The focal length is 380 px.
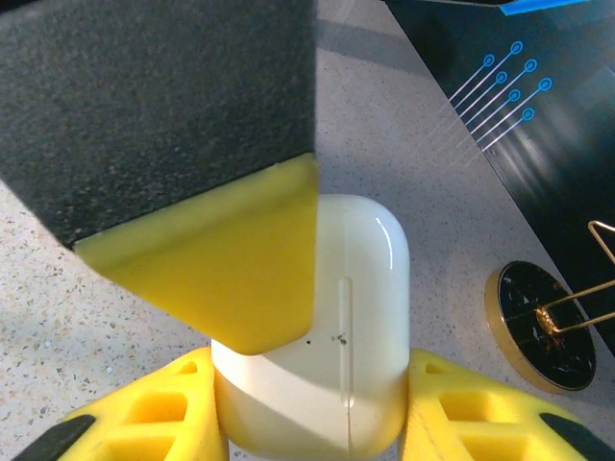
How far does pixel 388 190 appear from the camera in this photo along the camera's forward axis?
46.1 cm

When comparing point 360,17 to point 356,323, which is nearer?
point 356,323

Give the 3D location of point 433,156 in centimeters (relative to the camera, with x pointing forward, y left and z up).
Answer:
(54.2, -18.0, 11.3)

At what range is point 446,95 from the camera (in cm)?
65.5

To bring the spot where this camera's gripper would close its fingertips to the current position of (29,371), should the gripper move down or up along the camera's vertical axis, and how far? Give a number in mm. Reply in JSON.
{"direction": "down", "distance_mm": 50}

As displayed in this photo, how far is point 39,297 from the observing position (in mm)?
250

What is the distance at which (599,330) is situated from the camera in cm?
50.9

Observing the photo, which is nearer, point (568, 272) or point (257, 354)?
point (257, 354)

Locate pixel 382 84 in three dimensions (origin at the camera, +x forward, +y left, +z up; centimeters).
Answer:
(57.7, -11.4, 23.0)

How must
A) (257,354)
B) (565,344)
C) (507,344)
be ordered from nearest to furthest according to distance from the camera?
(257,354) < (507,344) < (565,344)

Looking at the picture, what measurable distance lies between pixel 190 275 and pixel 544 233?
0.613m

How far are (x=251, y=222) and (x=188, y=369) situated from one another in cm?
4.5

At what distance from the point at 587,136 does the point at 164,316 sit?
55.8 cm

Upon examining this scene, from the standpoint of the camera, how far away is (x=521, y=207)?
0.575 m

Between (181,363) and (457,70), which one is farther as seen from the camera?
(457,70)

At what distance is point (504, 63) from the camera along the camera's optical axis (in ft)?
1.864

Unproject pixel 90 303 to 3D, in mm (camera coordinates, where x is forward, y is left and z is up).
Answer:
(261, 153, -49)

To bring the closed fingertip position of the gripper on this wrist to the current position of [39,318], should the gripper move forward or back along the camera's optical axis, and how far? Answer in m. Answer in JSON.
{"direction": "forward", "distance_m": 0.151}

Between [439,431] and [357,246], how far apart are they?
0.036 meters

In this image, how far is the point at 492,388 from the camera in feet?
0.233

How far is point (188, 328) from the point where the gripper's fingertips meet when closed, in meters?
0.213

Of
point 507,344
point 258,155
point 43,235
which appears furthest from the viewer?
point 507,344

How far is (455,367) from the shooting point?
0.080 m

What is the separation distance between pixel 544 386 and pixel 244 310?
45.1 cm

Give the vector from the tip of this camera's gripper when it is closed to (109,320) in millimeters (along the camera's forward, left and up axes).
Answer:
(169, 141, -26)

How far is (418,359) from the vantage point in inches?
3.39
